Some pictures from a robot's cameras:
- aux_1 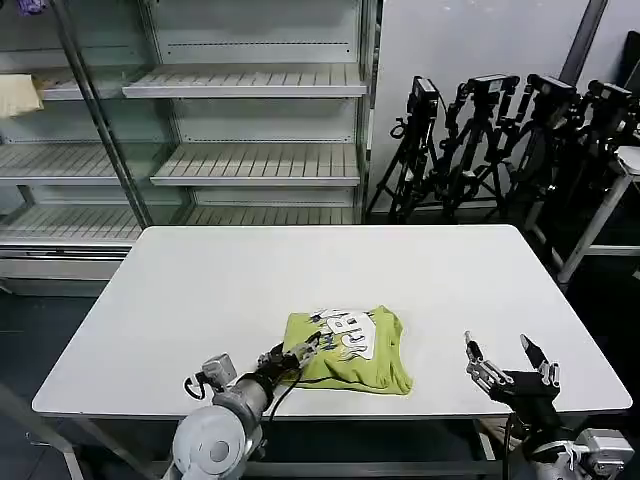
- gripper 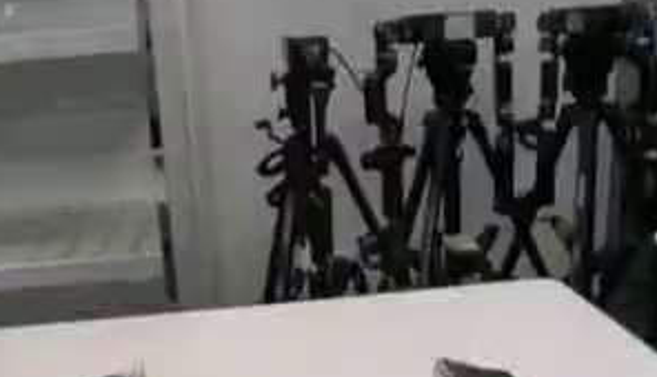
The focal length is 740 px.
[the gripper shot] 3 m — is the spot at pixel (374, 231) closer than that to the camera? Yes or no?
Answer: yes
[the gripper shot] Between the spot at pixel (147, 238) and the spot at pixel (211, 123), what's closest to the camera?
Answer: the spot at pixel (147, 238)
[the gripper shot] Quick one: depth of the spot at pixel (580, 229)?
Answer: about 1.43 m
